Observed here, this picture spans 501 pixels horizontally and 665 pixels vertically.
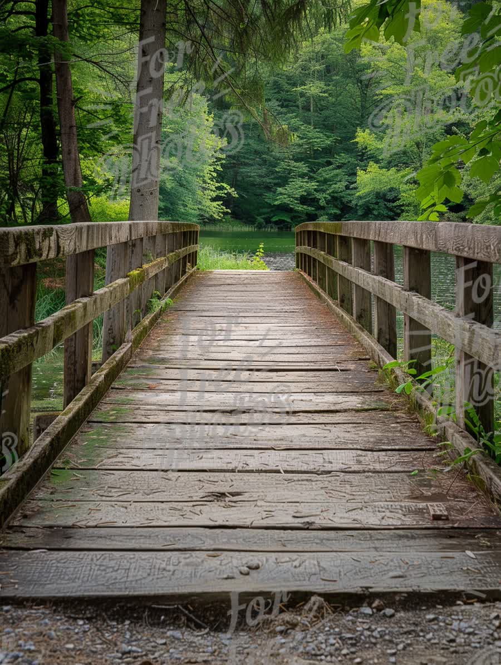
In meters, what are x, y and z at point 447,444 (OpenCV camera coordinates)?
(0.87, 0.50, 3.06)

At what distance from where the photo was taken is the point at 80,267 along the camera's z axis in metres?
3.68

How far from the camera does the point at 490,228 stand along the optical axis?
248 centimetres

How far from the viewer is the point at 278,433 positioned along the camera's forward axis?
3461mm

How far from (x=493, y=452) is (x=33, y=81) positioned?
12512mm

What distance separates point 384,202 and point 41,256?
1543 inches

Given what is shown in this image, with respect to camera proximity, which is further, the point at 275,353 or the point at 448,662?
the point at 275,353

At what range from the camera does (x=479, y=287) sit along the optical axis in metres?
2.81

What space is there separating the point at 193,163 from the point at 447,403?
28.9 meters

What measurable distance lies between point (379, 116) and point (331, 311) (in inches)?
1293

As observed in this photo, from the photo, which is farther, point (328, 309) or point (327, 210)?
point (327, 210)

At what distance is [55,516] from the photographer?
2436 mm

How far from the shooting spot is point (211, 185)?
108ft

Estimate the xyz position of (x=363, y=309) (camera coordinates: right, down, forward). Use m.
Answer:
(0.96, -0.20, 5.89)

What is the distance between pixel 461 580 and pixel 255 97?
1028cm

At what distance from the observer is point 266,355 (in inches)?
216

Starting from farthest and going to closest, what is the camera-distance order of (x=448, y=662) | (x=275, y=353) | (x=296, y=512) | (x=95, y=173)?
(x=95, y=173) → (x=275, y=353) → (x=296, y=512) → (x=448, y=662)

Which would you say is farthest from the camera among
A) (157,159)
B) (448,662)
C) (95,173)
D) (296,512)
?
(95,173)

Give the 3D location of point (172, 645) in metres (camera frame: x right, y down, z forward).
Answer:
(-0.20, 0.80, 1.78)

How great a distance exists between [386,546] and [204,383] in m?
2.46

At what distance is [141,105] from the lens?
959cm

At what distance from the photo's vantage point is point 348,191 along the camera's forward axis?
4322 cm

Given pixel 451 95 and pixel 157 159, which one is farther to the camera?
pixel 451 95
